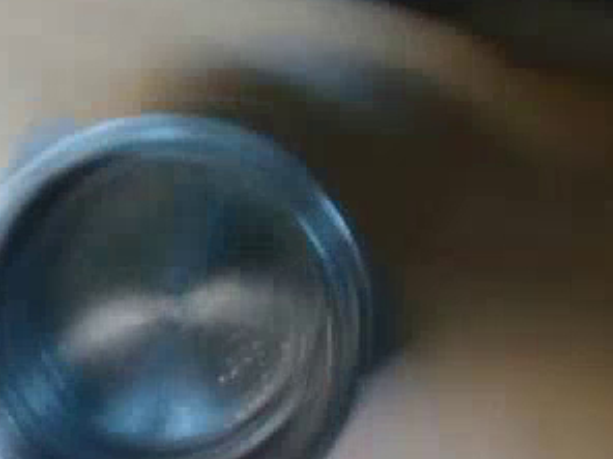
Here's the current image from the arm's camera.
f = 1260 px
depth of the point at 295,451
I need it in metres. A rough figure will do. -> 0.18 m
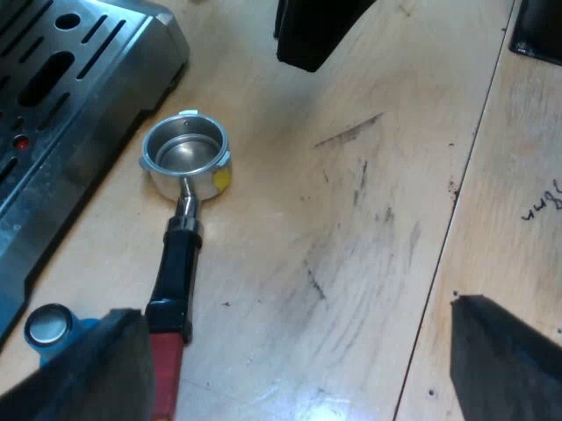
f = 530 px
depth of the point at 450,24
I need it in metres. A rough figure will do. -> 0.50 m
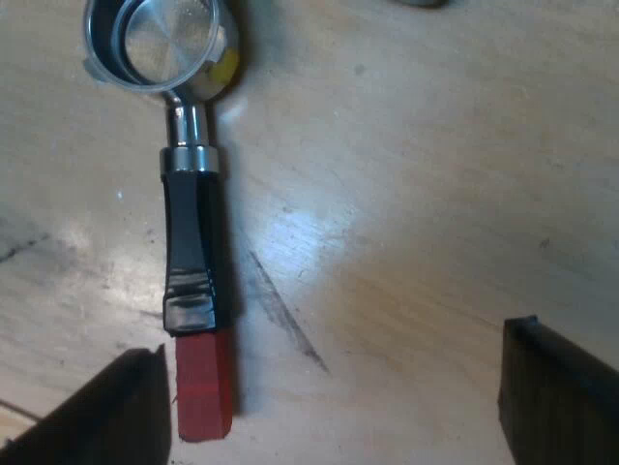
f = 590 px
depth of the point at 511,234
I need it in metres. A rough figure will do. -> 0.27 m
